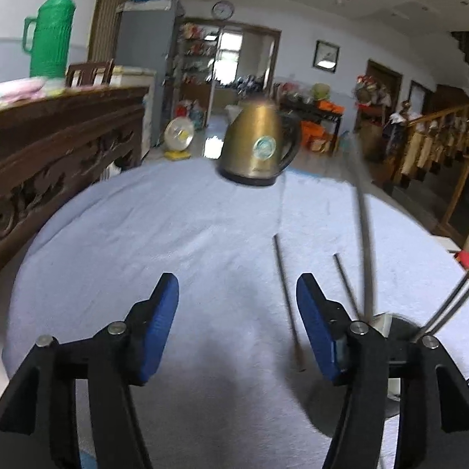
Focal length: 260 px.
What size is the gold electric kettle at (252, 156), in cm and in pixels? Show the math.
Physical size: about 20.5 cm
Opposite edges: (237, 182), (279, 111)
Size in pixels = sqrt((279 - 237)^2 + (182 - 111)^2) = 82 px
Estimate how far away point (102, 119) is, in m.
0.527
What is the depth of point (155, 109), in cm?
255.7
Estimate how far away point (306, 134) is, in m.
4.133
